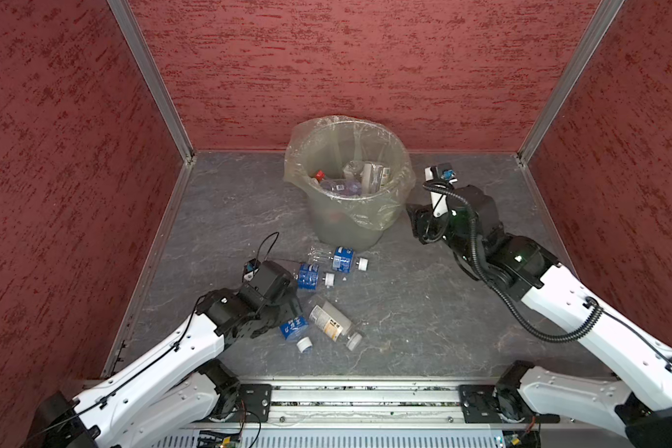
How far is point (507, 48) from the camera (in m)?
0.960
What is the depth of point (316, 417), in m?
0.748
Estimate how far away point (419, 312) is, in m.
0.892
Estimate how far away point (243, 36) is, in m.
0.939
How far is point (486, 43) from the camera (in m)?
0.949
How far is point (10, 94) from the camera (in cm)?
60.2
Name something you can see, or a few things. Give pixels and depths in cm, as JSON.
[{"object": "slim clear blue bottle", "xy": [353, 187], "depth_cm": 95.8}, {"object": "green plastic waste bin", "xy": [332, 162], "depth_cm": 100.4}, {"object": "clear plastic bin liner", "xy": [322, 142], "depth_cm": 93.9}, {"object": "white slotted cable duct", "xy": [200, 441], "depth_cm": 74.4}]
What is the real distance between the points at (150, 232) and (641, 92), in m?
1.313
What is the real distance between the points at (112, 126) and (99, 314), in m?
0.454
